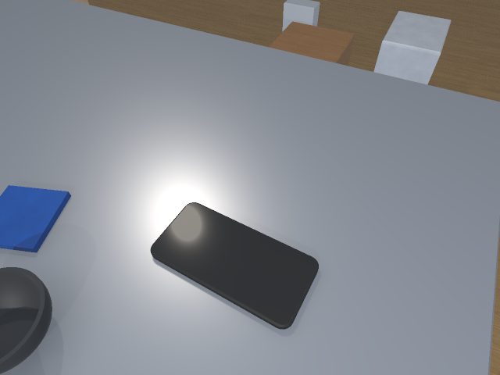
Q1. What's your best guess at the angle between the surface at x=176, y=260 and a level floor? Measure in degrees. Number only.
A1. 0

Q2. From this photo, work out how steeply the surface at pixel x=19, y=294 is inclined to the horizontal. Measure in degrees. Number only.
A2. 54

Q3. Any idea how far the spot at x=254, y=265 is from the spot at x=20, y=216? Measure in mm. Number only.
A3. 249

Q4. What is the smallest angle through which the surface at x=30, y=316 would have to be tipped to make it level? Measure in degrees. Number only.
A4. 0

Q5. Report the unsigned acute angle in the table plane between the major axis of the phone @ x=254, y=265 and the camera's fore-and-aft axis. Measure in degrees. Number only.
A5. 58

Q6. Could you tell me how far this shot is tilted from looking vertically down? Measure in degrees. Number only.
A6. 40

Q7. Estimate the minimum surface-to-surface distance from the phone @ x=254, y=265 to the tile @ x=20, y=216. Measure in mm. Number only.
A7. 112

